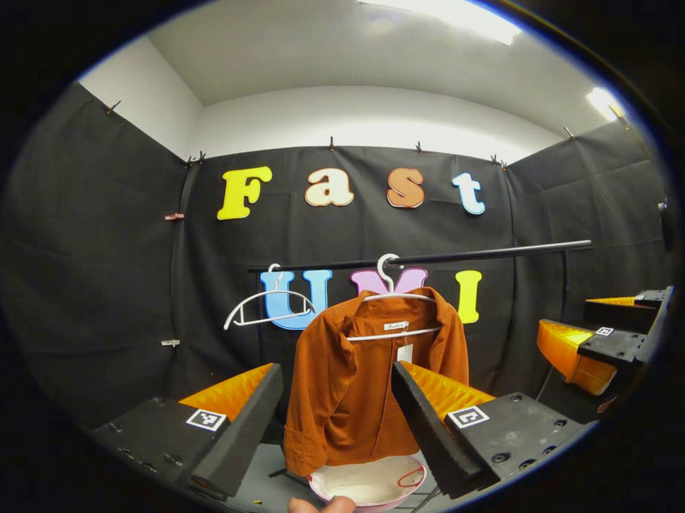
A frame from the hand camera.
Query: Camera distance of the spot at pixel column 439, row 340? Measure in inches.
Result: Looks like 17.0 inches.
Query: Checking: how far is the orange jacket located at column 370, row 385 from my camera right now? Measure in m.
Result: The orange jacket located at column 370, row 385 sits about 0.464 meters away.
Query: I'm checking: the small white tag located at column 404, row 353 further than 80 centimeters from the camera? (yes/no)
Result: no
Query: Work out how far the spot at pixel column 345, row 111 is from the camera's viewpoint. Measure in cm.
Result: About 140.1 centimeters.
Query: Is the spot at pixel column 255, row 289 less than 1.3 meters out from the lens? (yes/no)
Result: yes
